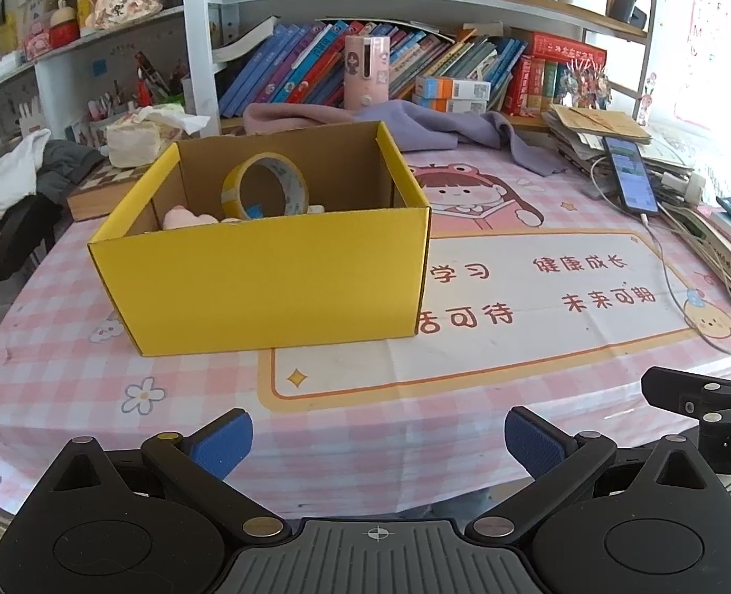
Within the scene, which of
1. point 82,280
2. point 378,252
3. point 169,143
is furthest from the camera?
point 169,143

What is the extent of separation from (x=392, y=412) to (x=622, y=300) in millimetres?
287

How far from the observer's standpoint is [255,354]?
0.31 meters

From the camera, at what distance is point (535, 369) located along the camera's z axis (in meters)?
0.29

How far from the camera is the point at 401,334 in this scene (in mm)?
318

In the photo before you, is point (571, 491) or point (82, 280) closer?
point (571, 491)

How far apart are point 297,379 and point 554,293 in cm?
26.3

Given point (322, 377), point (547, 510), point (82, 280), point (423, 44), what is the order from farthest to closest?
point (423, 44) > point (82, 280) > point (322, 377) > point (547, 510)

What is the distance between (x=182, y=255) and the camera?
0.794 ft

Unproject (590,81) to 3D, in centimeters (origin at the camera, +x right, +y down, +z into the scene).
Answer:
(49.3, -49.0, 67.9)

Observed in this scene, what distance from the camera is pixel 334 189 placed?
448 mm

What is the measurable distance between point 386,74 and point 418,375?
59.2 centimetres

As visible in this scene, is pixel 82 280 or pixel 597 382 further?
pixel 82 280

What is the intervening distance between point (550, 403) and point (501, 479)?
107 mm

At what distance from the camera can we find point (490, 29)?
2.302ft

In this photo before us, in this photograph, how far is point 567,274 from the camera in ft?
1.29

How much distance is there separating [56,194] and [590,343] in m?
0.86

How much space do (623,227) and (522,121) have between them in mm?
392

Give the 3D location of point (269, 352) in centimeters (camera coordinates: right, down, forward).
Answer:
(-7.7, 4.4, 30.8)

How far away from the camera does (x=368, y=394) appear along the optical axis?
0.28 m

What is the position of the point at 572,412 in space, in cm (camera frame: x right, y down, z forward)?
(16.7, 9.2, 27.7)

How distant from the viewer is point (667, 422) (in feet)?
0.95

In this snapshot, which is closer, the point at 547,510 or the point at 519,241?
the point at 547,510
